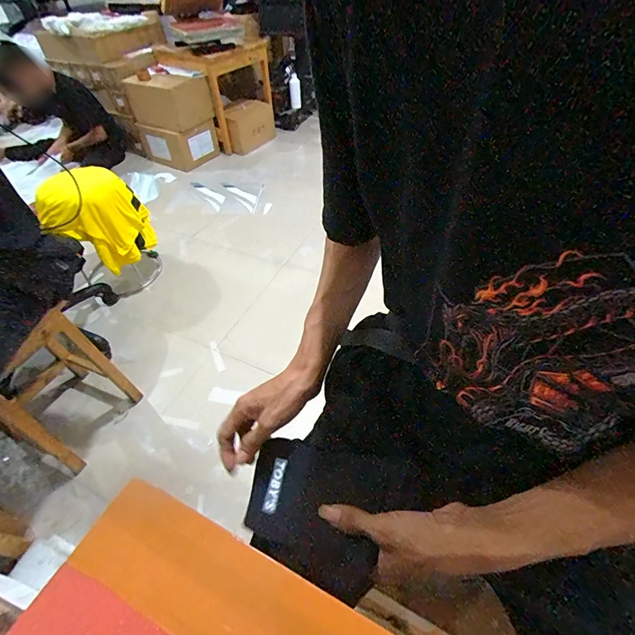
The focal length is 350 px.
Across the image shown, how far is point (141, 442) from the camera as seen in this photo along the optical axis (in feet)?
3.98

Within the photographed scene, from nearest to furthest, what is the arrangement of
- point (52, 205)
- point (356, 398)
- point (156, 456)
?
point (356, 398) < point (156, 456) < point (52, 205)

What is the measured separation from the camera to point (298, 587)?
0.21m

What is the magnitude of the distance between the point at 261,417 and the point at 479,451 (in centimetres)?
21.6

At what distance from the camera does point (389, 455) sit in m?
0.36

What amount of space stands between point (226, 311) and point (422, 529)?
1427mm

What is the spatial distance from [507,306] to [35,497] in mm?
1456

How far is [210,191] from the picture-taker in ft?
7.52

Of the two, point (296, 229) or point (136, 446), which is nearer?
point (136, 446)

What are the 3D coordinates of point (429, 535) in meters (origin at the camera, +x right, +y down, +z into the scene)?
(0.086, 0.167, 0.268)

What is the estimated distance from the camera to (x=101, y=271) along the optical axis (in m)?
1.76

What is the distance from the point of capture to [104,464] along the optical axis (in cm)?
118.3

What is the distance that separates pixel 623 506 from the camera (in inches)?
9.54

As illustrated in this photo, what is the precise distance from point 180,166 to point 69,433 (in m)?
2.00

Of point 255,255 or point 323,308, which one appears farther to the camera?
point 255,255

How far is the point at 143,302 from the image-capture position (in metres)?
1.67

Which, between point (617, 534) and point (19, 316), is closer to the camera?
point (617, 534)

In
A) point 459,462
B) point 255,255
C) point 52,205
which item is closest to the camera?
point 459,462

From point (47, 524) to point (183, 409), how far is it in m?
0.50

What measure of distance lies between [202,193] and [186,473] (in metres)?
1.77

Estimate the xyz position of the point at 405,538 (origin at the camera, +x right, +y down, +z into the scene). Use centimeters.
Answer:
(6.8, 17.2, 27.2)

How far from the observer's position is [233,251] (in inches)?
75.51

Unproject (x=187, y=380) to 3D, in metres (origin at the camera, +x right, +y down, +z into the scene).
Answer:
(-0.512, 0.247, 1.376)
